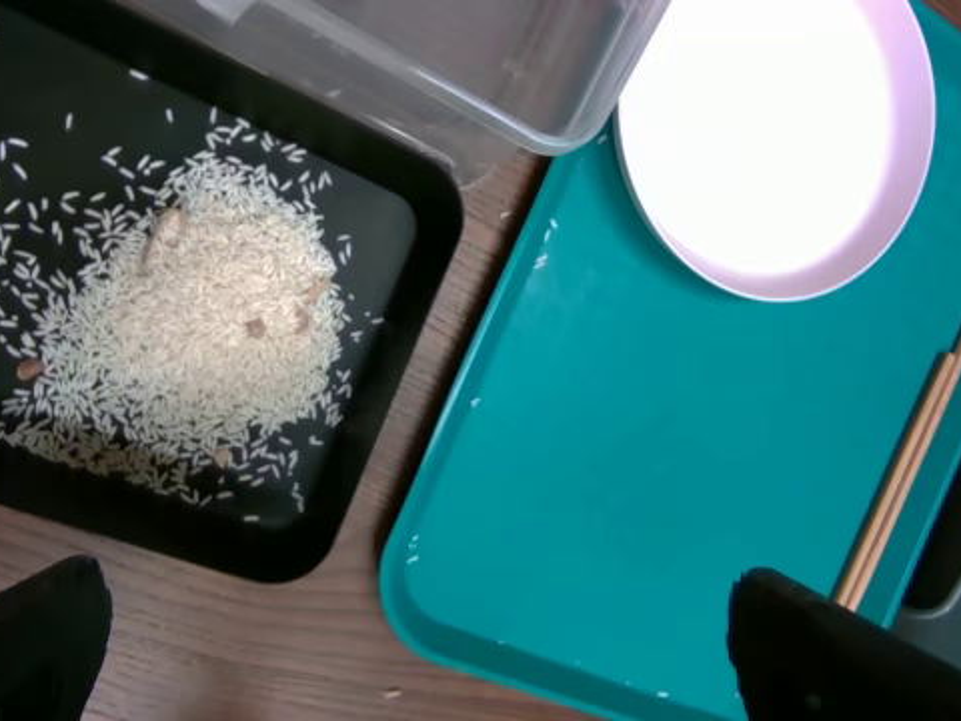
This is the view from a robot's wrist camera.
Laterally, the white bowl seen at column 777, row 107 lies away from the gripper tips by nineteen centimetres to the right.
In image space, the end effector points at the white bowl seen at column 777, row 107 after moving up.
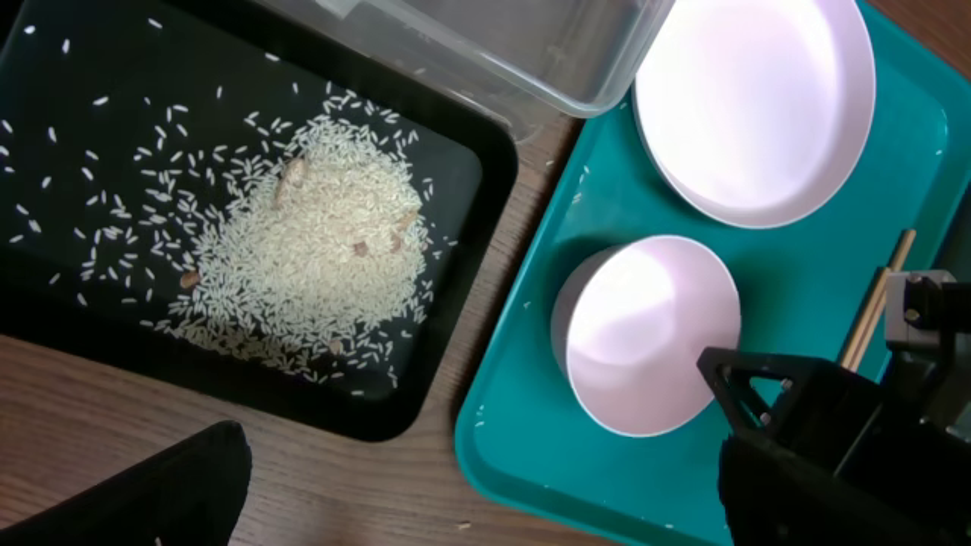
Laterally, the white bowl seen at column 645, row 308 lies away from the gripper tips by eleven centimetres to the right.
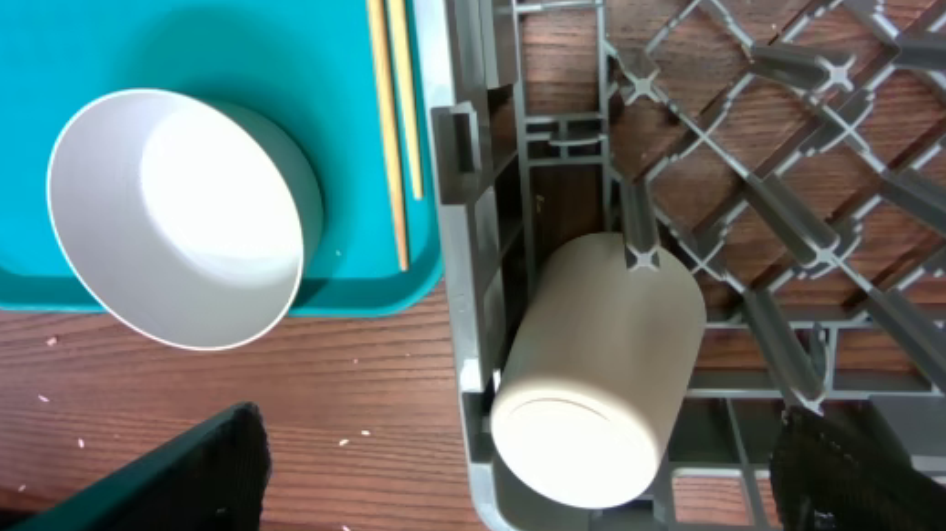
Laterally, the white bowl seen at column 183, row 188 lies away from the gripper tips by seventeen centimetres to the left.
